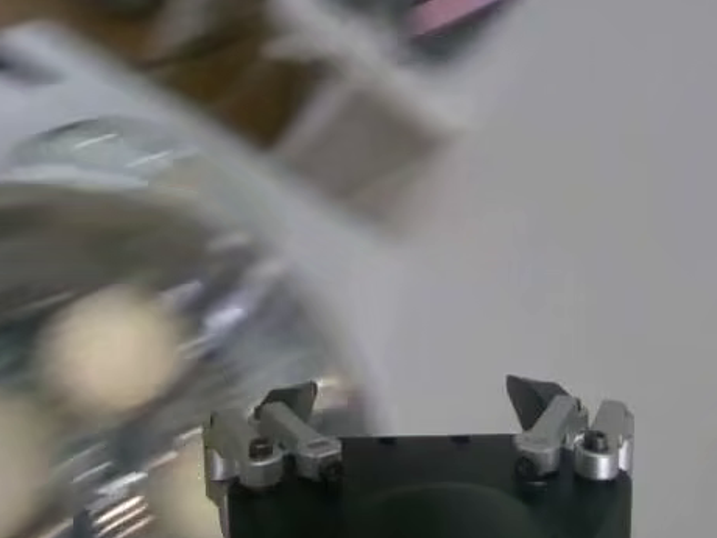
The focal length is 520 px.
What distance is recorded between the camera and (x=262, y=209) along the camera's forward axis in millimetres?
746

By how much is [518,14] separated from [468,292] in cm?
47.5

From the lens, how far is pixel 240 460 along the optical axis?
0.480 ft

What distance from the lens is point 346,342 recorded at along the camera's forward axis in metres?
0.70

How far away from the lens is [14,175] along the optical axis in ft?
1.77

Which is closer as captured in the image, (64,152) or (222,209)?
(64,152)

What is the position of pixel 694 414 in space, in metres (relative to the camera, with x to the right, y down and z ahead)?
(0.321, 0.138, 0.459)

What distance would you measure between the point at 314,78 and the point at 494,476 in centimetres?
82.1

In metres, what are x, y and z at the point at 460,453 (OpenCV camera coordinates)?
(0.032, 0.058, 0.157)

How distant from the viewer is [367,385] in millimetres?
672

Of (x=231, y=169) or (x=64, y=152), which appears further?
(x=231, y=169)

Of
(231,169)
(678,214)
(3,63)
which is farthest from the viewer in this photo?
(231,169)

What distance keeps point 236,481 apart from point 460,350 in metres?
0.58

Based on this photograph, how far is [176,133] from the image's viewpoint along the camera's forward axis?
2.376ft

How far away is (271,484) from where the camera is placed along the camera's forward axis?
0.14 metres

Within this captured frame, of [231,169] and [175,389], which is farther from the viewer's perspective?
[231,169]

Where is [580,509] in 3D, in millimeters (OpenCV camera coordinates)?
(60, 65, 132)

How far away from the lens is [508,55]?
0.83m

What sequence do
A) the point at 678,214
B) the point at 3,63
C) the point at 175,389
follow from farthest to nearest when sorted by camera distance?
the point at 3,63 > the point at 678,214 > the point at 175,389

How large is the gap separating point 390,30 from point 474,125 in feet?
0.70

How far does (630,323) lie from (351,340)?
351mm

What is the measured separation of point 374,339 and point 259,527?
609mm

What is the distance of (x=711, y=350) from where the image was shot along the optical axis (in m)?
0.47
